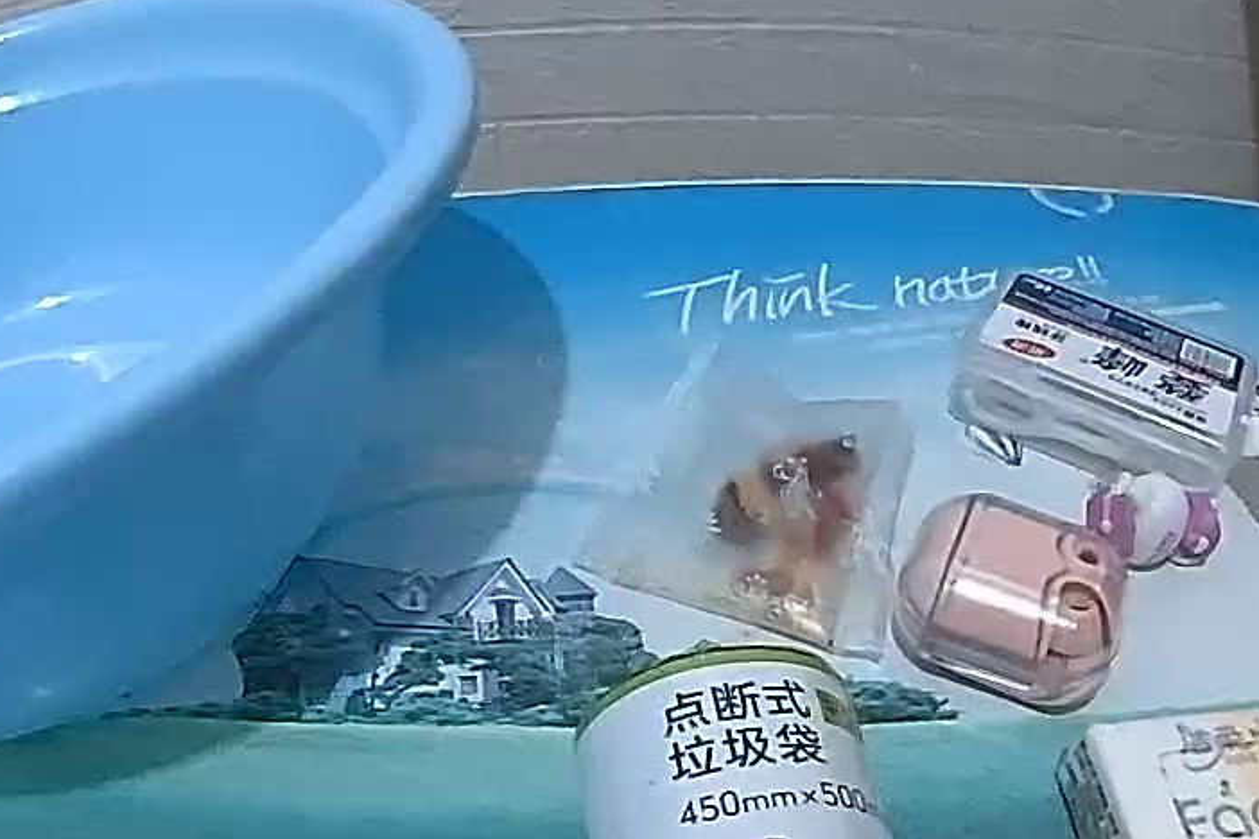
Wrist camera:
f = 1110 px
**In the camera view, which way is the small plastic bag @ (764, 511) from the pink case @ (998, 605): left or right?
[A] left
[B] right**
A

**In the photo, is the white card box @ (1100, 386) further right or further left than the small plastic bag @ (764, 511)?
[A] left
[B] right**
B

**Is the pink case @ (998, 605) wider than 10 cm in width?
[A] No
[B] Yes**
A

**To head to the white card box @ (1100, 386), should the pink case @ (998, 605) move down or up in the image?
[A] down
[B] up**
B

